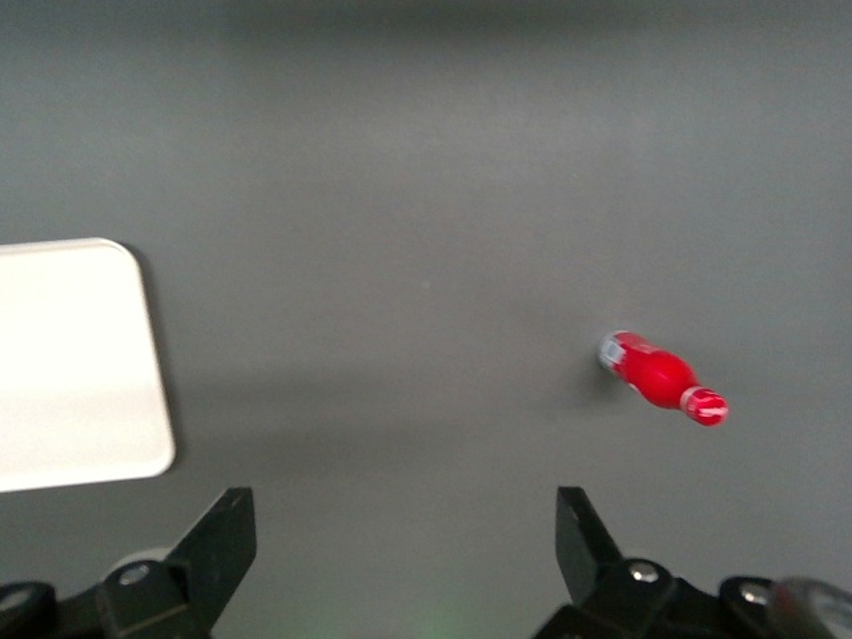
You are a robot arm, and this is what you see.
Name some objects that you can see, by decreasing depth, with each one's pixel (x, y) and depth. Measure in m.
1. white tray: [83, 397], 0.559 m
2. red bottle: [663, 378], 0.450 m

